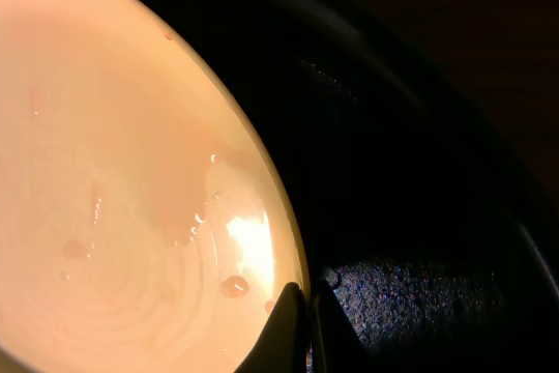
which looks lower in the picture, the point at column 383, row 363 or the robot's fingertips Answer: In the picture, the point at column 383, row 363 appears lower than the robot's fingertips.
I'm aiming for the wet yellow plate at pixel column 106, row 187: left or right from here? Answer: The answer is left.
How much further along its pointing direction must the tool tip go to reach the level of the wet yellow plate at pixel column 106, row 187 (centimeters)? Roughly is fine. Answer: 3 cm from the fingertips.
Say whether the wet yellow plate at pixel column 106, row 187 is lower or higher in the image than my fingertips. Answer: The wet yellow plate at pixel column 106, row 187 is higher in the image.
